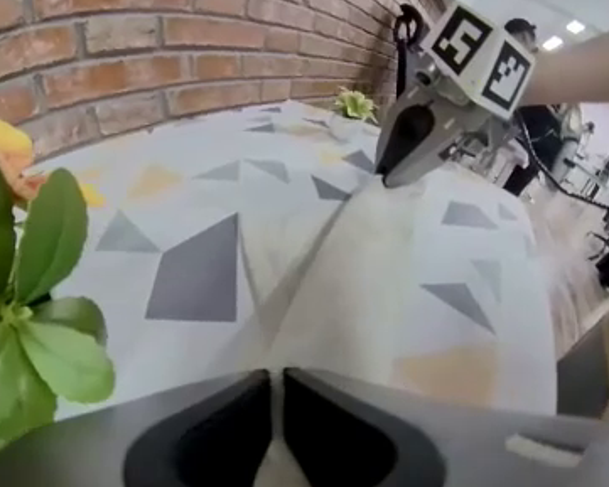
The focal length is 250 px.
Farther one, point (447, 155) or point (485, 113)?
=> That would be point (447, 155).
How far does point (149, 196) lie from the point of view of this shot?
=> The depth is 9.0 inches.
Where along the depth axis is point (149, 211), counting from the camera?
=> Close to 8.4 inches.
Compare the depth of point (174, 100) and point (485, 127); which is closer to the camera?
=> That would be point (485, 127).
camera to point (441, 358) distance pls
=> 6.5 inches, roughly.
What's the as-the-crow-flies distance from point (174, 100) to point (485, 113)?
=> I get 17.4 inches.
